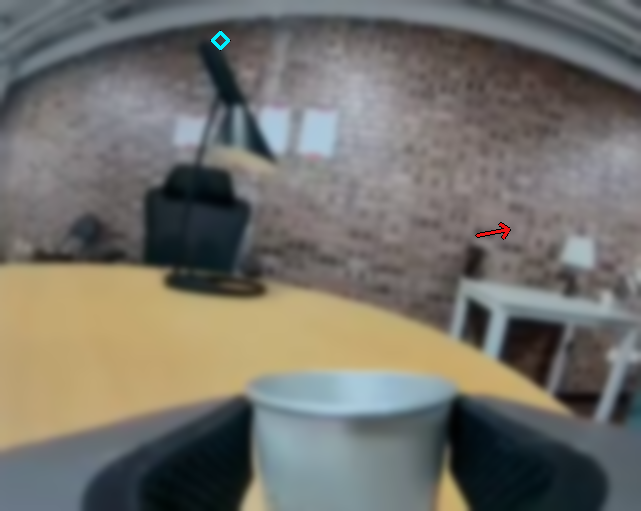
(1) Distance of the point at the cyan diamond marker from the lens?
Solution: Approximately 1.72 meters.
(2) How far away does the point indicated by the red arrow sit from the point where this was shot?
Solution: It's about 1.46 meters away.
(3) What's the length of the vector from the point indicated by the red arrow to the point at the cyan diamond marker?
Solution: About 2.30 meters apart.
